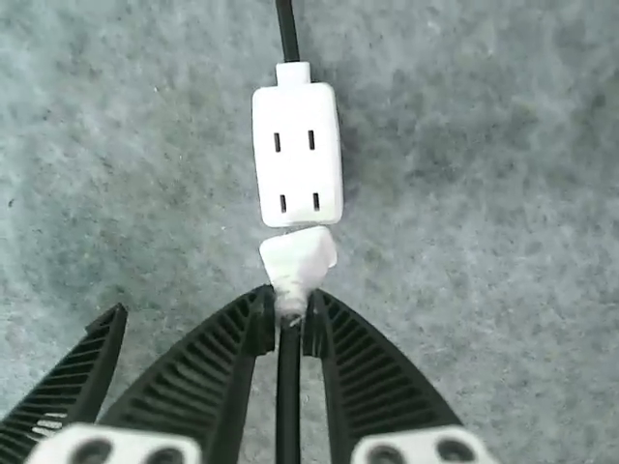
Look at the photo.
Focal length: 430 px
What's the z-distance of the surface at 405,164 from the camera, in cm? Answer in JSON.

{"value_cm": 16.5}

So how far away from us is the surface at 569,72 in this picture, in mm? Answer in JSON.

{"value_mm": 150}

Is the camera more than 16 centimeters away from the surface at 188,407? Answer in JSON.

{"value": false}

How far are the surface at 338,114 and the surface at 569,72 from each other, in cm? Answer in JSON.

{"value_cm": 8.0}

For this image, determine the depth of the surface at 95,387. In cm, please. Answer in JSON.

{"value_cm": 14.2}

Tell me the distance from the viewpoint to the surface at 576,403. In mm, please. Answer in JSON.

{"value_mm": 185}

